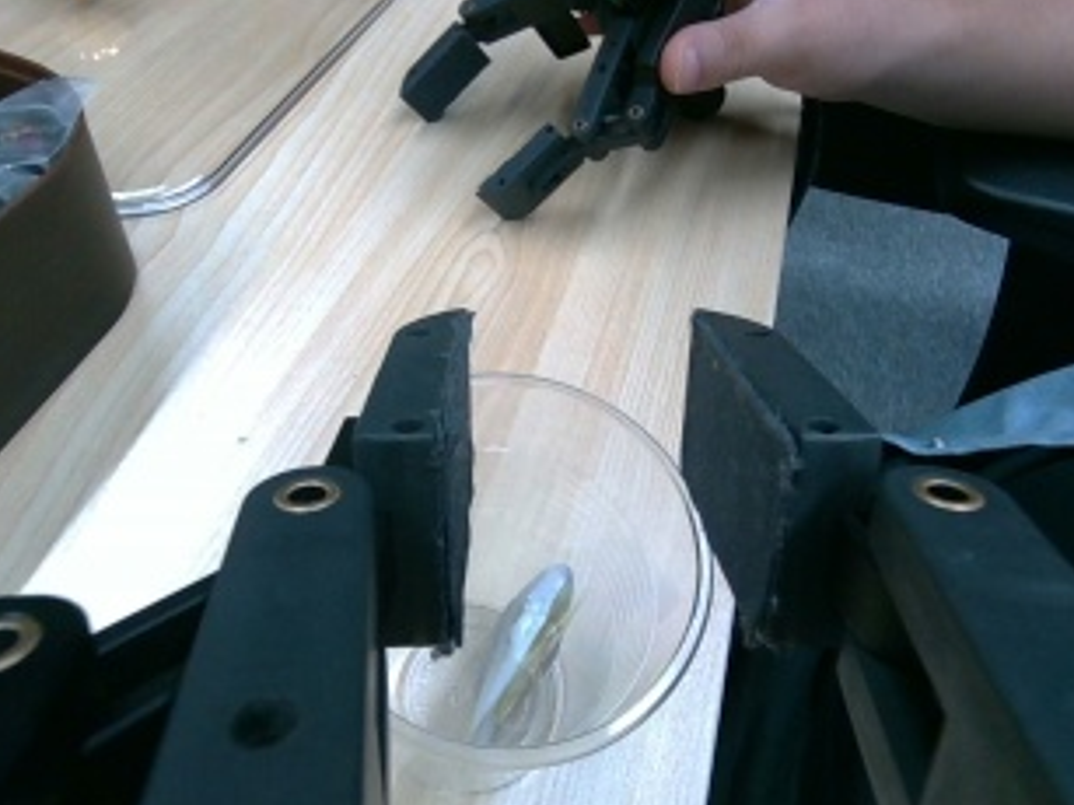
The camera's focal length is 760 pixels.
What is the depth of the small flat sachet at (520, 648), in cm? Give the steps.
Real span ≈ 1.8 cm
Edges: (493, 635), (552, 664)
Apparent span = √((552 - 493)² + (664 - 635)²) = 66 px
Depth = focal length · real span / apparent span = 760 · 1.8 / 66 = 20.7 cm
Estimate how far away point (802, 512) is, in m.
0.081
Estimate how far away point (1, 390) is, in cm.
21.7
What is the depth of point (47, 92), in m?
0.224
